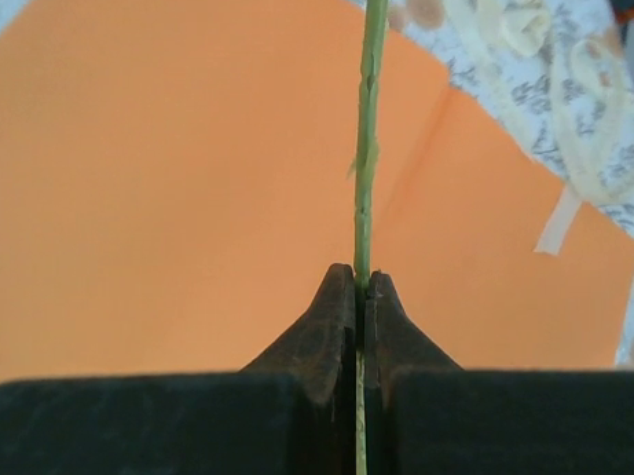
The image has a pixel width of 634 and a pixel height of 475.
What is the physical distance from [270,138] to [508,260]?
23.4 cm

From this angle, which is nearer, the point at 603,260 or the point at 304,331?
the point at 304,331

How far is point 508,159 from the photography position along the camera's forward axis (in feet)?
1.564

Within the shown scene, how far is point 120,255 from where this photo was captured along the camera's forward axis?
13.18 inches

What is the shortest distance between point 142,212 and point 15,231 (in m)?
0.068

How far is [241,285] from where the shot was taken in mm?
363

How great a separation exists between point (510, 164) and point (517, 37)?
13.0 cm

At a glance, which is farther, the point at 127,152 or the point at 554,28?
the point at 554,28

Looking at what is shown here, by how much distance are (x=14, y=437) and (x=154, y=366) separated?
32.0cm

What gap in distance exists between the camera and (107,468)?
0.105 feet

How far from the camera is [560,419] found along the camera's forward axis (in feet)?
0.103

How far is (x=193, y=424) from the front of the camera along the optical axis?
3.3cm

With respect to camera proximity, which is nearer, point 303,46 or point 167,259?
point 167,259

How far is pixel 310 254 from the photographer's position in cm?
38.6

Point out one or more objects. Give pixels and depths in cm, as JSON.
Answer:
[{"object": "cream-white satin ribbon", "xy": [527, 19], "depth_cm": 50.8}]

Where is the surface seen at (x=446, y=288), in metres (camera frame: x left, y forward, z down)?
(-0.105, 0.432, 0.041)

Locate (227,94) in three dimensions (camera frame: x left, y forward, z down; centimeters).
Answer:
(6.1, 37.2, -9.9)

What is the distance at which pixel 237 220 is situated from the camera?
0.366 meters
